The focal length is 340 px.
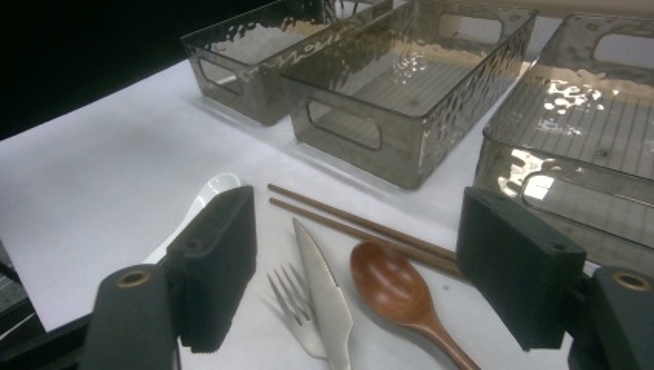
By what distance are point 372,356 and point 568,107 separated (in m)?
0.336

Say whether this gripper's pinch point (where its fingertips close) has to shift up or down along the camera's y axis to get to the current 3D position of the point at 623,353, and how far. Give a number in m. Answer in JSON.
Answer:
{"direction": "down", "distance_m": 0.018}

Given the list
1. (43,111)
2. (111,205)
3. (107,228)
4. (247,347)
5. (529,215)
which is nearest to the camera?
(529,215)

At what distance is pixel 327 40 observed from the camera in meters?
0.402

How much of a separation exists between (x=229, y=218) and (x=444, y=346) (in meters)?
0.167

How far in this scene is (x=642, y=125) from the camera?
0.324 meters

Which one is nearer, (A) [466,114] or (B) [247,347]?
(B) [247,347]

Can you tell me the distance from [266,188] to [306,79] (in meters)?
0.122

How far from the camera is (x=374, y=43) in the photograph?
1.361 feet

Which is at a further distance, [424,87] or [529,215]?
[424,87]

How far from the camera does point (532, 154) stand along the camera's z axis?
20.4cm

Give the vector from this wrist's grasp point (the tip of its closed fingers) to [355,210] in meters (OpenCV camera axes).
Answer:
(0.016, 0.015, 0.174)

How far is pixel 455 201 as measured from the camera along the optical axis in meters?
0.281

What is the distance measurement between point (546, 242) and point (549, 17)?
0.447m

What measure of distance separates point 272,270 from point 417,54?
0.377 m

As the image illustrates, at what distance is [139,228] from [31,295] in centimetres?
8.7

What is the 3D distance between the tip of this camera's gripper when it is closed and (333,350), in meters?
0.121

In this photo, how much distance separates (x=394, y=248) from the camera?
0.766 ft

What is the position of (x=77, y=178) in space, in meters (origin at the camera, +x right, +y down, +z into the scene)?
(-0.272, -0.008, 0.364)

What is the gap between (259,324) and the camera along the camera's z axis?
22.3 centimetres

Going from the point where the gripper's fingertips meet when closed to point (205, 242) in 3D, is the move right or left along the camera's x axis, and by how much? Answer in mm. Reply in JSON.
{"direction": "left", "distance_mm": 33}

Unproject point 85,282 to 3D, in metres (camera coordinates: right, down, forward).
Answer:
(-0.191, 0.077, 0.263)

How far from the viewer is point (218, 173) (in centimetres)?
34.3

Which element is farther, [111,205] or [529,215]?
[111,205]

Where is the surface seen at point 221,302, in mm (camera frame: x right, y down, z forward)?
(-22, 25, 71)

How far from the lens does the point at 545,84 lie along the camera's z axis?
38.9 centimetres

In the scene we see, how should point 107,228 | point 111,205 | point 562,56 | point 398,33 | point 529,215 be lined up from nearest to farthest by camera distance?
point 529,215 → point 107,228 → point 111,205 → point 562,56 → point 398,33
